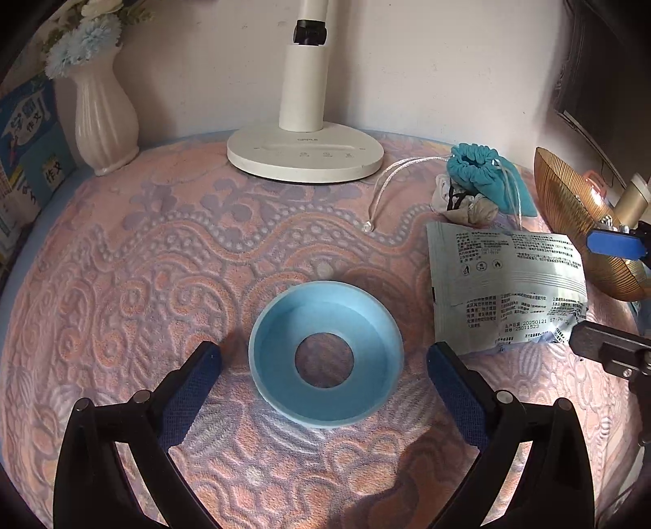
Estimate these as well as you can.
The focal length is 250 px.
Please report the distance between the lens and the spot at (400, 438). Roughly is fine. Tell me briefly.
The spot at (400, 438) lies at roughly 95 mm from the camera.

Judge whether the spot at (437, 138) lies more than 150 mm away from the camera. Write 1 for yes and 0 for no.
1

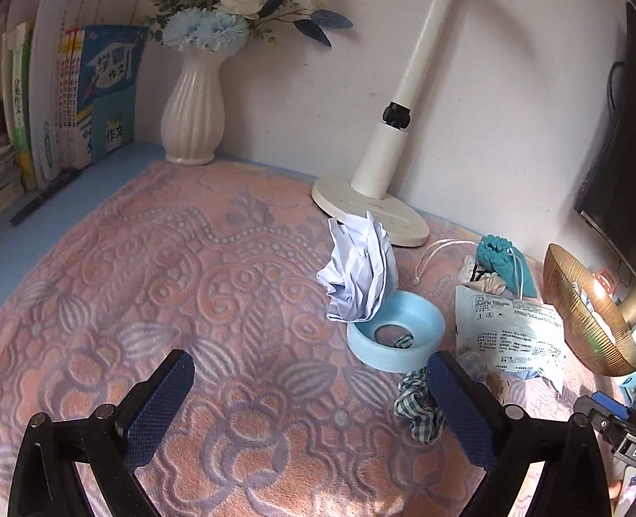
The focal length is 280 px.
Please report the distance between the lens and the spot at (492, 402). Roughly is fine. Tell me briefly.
The spot at (492, 402) lies at roughly 64 mm from the camera.

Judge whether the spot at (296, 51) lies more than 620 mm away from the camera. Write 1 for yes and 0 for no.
0

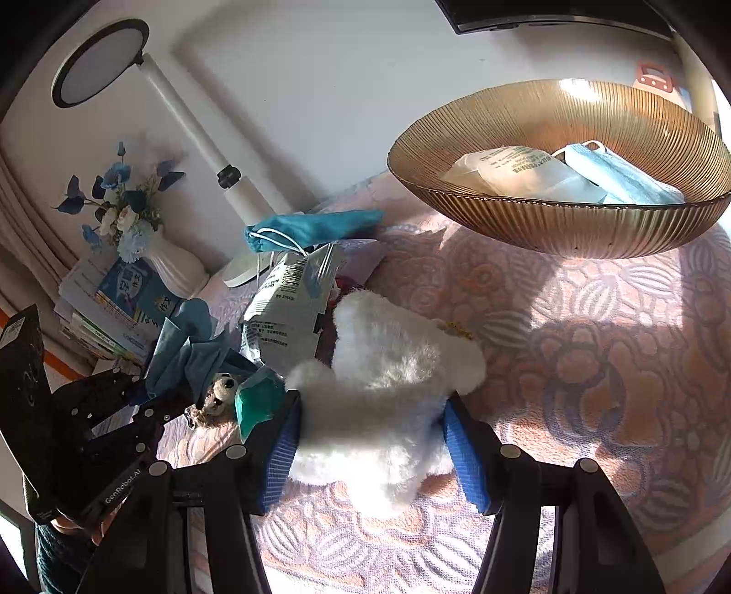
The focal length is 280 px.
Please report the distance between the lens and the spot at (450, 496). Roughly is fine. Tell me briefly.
The spot at (450, 496) lies at roughly 105 mm from the camera.

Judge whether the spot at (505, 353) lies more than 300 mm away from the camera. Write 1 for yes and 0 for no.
0

